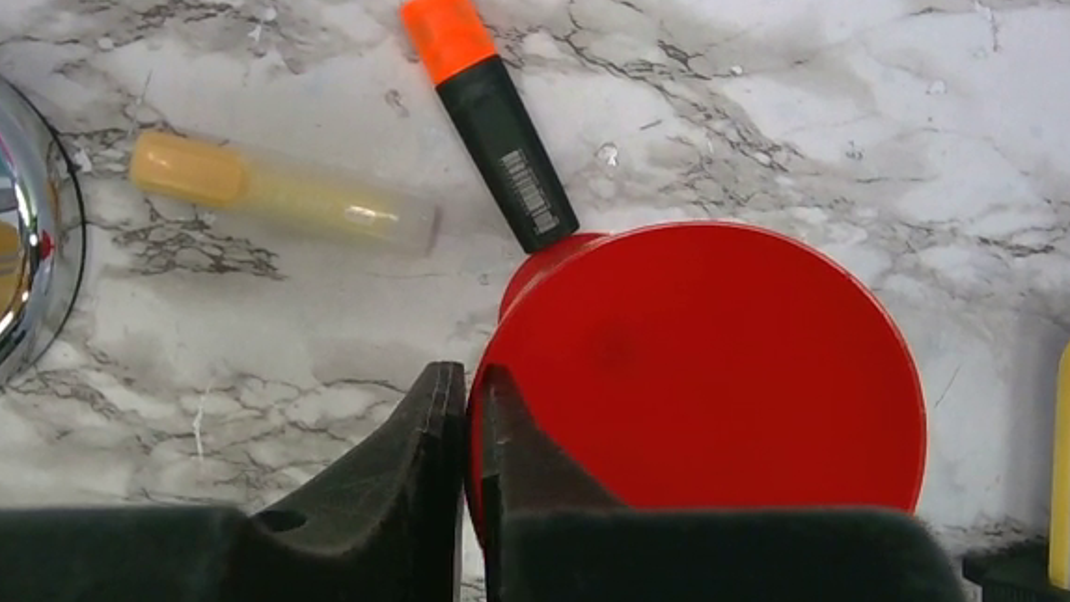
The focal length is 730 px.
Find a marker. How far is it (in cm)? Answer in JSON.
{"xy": [459, 53], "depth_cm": 27.0}
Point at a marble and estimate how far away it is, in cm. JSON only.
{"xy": [815, 38], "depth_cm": 28.5}
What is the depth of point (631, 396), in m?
0.162
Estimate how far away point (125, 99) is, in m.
0.288
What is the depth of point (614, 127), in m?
0.288
